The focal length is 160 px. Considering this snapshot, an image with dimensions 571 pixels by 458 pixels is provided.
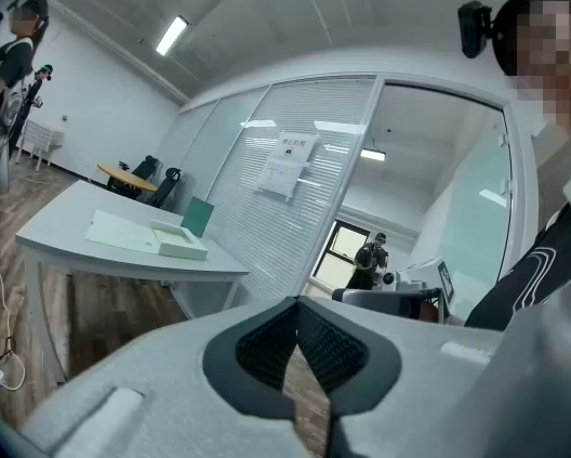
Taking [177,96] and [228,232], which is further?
[177,96]

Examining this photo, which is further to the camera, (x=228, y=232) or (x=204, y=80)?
(x=204, y=80)

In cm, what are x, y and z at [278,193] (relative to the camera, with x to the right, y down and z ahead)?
(-4.7, -23.0, 103.8)

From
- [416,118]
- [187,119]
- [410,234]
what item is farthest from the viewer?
[410,234]

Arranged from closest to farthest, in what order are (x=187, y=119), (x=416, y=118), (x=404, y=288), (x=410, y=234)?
(x=404, y=288)
(x=416, y=118)
(x=187, y=119)
(x=410, y=234)

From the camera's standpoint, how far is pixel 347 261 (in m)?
3.48

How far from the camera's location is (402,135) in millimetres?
2423

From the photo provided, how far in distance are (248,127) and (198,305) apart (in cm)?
168.2

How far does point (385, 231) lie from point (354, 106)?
309.3 cm

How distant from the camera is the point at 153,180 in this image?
2.78 meters

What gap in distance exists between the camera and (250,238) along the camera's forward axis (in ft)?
3.55

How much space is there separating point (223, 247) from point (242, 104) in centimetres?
162.2

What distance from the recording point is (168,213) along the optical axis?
1297 millimetres

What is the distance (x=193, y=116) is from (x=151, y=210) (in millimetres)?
2454

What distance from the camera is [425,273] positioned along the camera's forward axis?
0.17 metres

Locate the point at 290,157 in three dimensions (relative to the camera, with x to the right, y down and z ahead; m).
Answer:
(0.028, -0.482, 1.042)

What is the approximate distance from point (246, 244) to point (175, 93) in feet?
14.28

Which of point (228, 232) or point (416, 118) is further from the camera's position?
point (416, 118)

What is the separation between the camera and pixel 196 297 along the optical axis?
1.32 metres

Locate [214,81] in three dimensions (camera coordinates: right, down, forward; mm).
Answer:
(-1516, -2962, 2496)

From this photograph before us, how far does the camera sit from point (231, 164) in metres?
1.36

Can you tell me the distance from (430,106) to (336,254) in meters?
3.39

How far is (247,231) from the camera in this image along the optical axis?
1.11 meters
